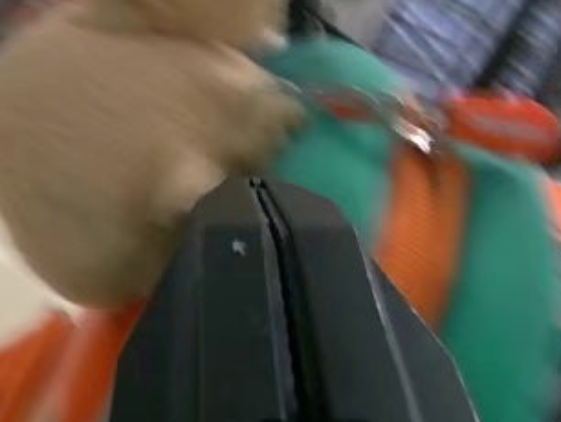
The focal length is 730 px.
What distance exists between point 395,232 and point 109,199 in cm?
4.6

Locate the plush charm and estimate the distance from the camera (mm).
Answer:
(114,109), 122 mm

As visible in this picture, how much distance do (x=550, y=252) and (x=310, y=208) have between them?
0.158 ft

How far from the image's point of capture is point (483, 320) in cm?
10.9

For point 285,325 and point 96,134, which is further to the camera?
point 96,134

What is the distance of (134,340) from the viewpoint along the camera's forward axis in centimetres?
6.6

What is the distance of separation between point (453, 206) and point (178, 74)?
0.052 m

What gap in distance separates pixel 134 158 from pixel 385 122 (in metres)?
0.043

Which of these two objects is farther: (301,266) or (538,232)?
(538,232)

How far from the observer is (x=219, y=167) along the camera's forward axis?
0.390 ft

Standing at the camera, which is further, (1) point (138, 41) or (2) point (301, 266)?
(1) point (138, 41)

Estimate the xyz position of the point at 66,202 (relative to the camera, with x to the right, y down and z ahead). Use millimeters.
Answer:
(-36, -1, 119)

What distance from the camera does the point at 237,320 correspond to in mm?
66

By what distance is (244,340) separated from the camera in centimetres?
6.5

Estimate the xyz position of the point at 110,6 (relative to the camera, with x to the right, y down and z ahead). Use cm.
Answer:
(-3.2, -3.9, 13.3)

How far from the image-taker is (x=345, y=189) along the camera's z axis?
0.117m

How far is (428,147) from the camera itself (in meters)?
0.129

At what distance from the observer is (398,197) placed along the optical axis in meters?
0.120
